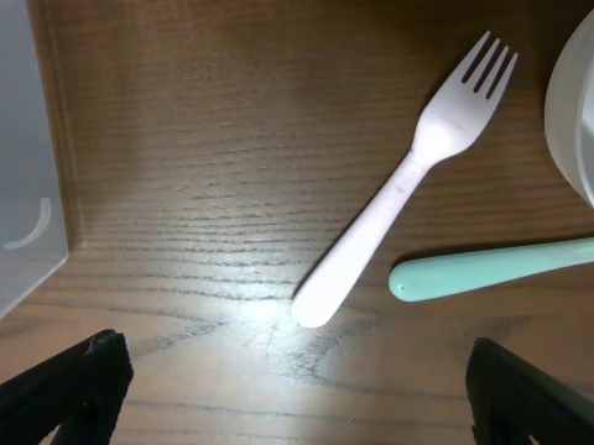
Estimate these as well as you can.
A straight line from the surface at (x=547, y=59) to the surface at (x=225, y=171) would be 148 mm long.
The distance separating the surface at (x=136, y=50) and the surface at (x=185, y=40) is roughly 23 mm.
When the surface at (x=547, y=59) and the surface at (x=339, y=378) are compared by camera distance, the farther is the surface at (x=339, y=378).
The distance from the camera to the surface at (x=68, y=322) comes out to 227 mm.
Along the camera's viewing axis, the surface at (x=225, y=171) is 193 mm out.
